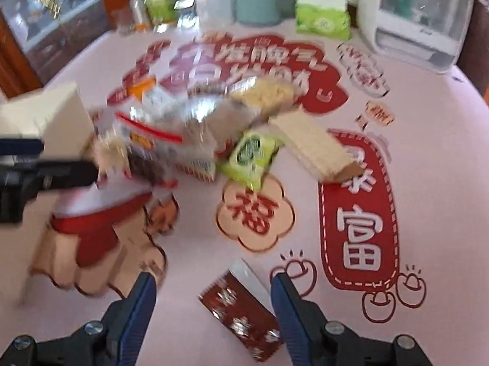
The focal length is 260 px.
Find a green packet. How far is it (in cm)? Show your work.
Position in the image: (248, 163)
Edge pixels: (235, 148), (269, 166)
Size in pixels = sqrt((269 - 235)^2 + (166 - 148)^2) = 38 px
Physical size: about 4.3 cm
Depth = focal length * physical size / size in pixels = 260 * 4.3 / 38 = 29.4 cm
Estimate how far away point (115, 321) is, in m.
0.084
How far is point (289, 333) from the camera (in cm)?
9.1
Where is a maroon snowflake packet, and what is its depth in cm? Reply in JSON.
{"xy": [236, 299], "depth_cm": 21.1}
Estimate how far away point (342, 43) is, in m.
0.440
